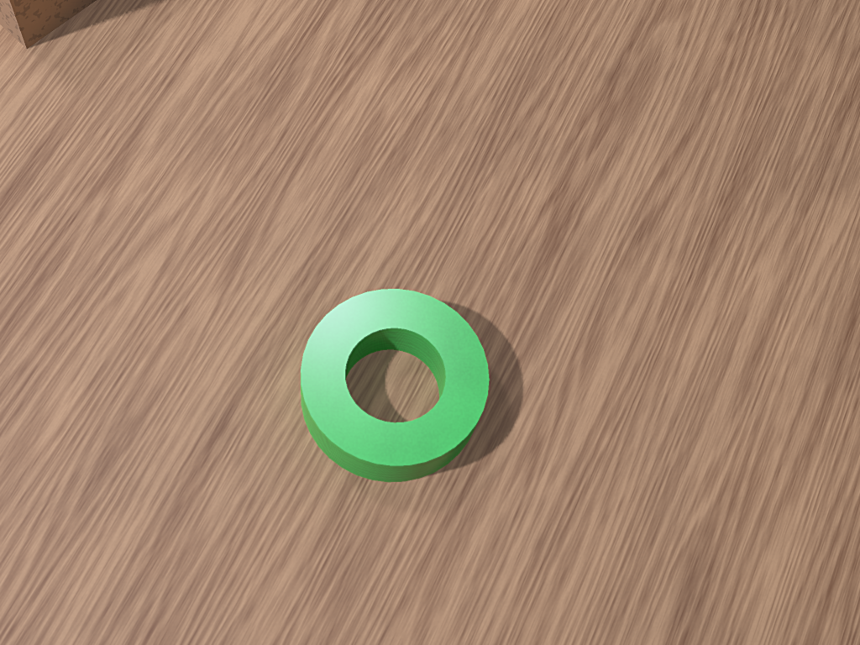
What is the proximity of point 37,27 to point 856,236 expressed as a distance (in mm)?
308

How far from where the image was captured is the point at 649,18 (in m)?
0.46

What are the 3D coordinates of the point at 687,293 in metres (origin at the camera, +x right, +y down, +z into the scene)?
(0.091, -0.010, 0.411)

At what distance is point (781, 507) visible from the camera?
0.38m

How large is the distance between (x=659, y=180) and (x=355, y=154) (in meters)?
0.11

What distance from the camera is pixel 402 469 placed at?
0.36 meters

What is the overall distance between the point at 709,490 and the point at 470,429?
85mm

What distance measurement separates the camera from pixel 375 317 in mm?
375

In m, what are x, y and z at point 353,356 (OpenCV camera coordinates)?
(-0.025, 0.011, 0.379)

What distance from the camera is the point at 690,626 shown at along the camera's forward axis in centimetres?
36.5

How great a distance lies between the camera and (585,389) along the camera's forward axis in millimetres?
393

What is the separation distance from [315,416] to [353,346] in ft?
0.09

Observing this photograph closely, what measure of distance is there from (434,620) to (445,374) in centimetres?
7.6

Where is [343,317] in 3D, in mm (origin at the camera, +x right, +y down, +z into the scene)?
(-28, -2, 374)

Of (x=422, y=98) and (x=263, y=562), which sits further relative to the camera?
(x=422, y=98)

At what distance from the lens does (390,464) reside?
1.168 ft

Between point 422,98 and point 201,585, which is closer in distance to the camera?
point 201,585

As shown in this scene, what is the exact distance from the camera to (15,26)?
1.358 ft

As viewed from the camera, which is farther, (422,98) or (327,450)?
(422,98)

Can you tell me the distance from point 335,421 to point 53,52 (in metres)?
0.18

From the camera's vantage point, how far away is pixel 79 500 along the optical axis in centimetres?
36.1
